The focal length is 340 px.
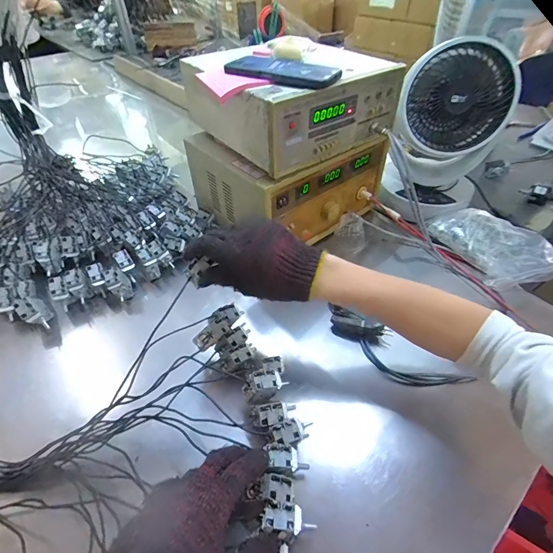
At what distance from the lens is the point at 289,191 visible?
0.551 m

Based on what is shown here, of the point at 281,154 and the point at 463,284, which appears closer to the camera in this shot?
the point at 281,154

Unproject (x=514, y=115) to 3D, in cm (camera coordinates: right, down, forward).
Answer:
(81.1, -55.2, 114.9)

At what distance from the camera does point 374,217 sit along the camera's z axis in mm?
749

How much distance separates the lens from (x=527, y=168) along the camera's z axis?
908mm

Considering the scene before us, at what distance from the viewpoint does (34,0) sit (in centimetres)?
192.4

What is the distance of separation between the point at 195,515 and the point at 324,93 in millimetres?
498

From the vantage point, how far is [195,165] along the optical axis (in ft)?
2.132

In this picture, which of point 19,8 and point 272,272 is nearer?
point 272,272

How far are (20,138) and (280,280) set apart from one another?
0.656 m

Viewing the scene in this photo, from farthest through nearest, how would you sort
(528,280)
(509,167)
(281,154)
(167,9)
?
1. (167,9)
2. (509,167)
3. (528,280)
4. (281,154)

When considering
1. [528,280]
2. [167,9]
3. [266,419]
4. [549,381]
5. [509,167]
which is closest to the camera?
[549,381]

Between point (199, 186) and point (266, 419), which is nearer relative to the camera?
point (266, 419)

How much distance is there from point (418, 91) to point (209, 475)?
730 millimetres

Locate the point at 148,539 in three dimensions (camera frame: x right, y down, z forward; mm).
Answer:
(-95, 197, 254)

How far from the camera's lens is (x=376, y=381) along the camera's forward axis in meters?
0.484

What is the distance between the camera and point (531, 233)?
0.632m

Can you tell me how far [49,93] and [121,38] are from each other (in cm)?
92.9

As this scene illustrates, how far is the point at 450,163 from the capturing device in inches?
27.87

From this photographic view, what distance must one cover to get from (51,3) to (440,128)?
2293 millimetres

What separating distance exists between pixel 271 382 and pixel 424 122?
65.6 cm

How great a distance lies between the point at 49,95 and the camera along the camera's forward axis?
7.436ft

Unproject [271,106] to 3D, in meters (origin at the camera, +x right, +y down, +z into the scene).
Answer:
(-0.006, -0.216, 0.427)
